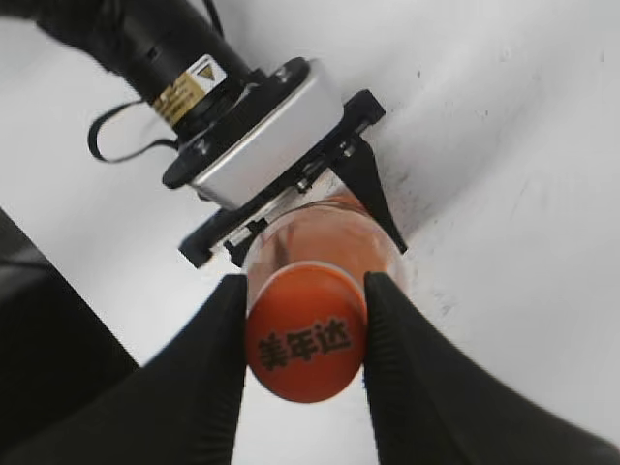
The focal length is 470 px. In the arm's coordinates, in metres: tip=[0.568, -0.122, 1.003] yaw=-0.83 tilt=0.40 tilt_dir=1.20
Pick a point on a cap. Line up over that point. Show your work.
Cap: pixel (304, 345)
Spot straight below the gripper: (307, 314)
Offset right in the picture ≈ 0.003 m
Offset up in the picture ≈ -0.001 m
Picture right, in the arm's axes = (cos(yaw), sin(yaw)) = (cos(-0.83), sin(-0.83)) = (0.675, -0.738)
Picture up, in the arm's axes = (-sin(yaw), cos(yaw)) = (0.738, 0.675)
Move = offset right * picture right + offset up * picture up = 0.003 * (0.675, -0.738) + (-0.001) * (0.738, 0.675) = (0.001, -0.003) m
Target = tip + move = (0.568, -0.122) + (0.001, -0.003) = (0.569, -0.125) m
Distance to move = sqrt(0.001^2 + (-0.003)^2) = 0.003 m
Lined up already (within 0.02 m)? 0.003 < 0.02, so yes
